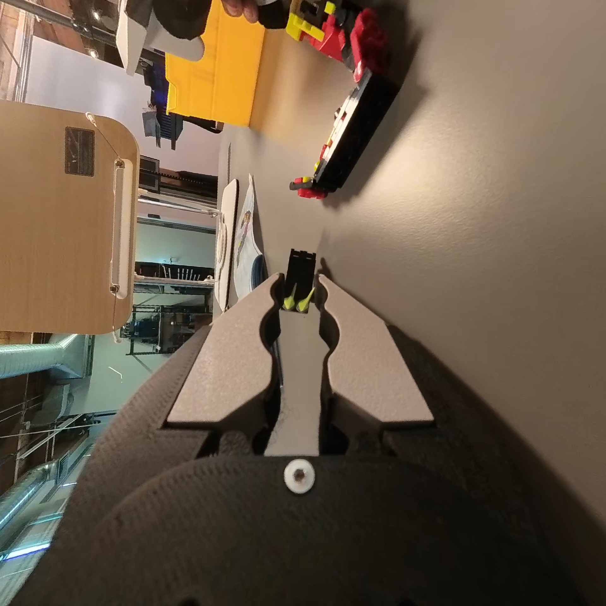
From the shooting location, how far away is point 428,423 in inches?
2.52

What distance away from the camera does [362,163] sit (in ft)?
0.42

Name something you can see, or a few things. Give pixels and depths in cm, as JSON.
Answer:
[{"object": "grey table", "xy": [475, 262], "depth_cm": 7.6}]

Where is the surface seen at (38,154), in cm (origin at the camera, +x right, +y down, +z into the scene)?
(-39.9, -22.4, 38.3)

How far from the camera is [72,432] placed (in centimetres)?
499.8

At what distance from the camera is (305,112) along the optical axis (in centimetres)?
19.0

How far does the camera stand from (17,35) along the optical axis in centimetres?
356.0

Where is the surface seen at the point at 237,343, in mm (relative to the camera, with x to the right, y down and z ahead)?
(-22, 14, 87)

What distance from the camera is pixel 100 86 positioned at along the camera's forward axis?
4150 mm

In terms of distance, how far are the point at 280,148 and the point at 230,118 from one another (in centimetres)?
16.8

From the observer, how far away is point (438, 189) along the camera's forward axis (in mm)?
88

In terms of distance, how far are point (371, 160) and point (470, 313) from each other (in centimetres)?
8.5

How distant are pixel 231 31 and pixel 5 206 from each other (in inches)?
16.10

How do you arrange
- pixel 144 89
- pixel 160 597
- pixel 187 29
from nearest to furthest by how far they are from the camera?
pixel 160 597 → pixel 187 29 → pixel 144 89

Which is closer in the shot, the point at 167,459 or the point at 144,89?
the point at 167,459

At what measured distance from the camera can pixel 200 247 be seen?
443.7 cm

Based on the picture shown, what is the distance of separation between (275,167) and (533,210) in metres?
0.23

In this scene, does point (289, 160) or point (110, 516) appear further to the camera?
point (289, 160)
